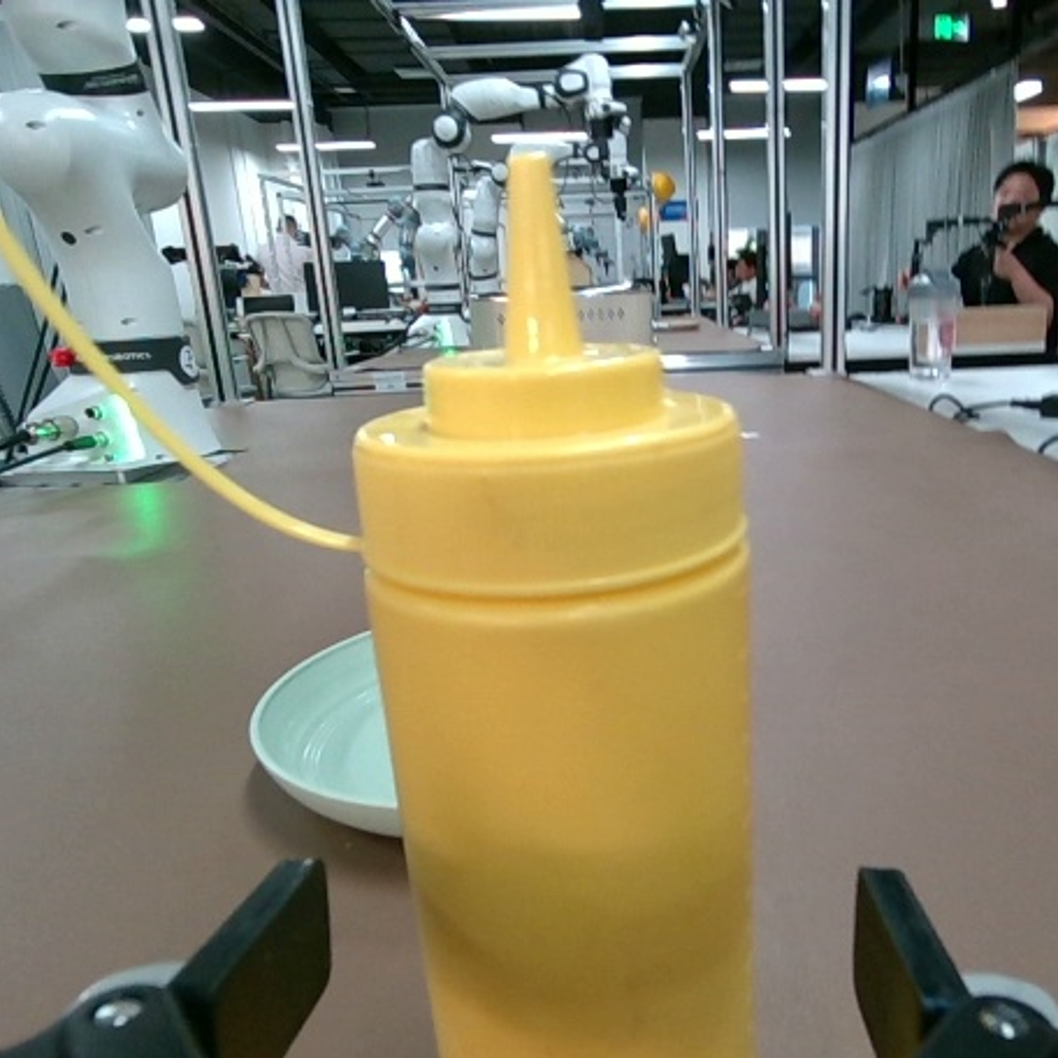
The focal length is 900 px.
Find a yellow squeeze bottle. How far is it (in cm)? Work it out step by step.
Pixel: (558, 766)
Opposite edges: (375, 650), (748, 625)
Size in the image = sqrt((748 - 375)**2 + (650 - 625)**2) = 374 px
Physical size ~ 5.7 cm
Distance from the camera = focal length * physical size / size in the image = 900 * 5.7 / 374 = 13.7 cm
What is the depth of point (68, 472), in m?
0.970
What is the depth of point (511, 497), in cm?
11.4
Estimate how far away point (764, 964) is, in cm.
25.0
